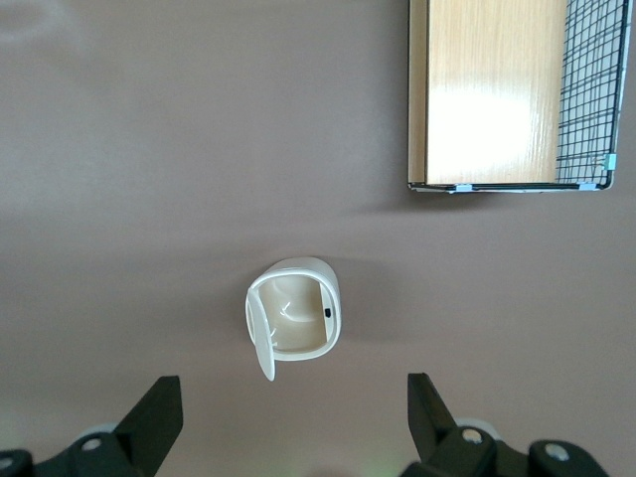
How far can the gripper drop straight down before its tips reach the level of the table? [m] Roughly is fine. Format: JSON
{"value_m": 0.50}
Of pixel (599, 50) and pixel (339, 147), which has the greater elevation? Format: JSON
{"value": "pixel (599, 50)"}
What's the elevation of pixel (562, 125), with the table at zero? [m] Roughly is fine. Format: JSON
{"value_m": 0.16}
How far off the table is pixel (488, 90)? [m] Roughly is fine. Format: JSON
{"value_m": 0.15}
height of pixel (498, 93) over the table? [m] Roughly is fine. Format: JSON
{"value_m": 0.15}
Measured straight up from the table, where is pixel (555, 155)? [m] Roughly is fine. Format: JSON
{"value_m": 0.16}
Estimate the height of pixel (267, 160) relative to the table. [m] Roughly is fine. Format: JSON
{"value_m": 0.00}
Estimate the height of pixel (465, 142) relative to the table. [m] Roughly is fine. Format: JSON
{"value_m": 0.15}
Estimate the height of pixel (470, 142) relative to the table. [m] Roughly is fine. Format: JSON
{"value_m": 0.15}
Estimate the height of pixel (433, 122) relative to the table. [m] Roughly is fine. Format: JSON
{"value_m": 0.15}
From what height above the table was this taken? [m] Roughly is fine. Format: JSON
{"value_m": 0.65}
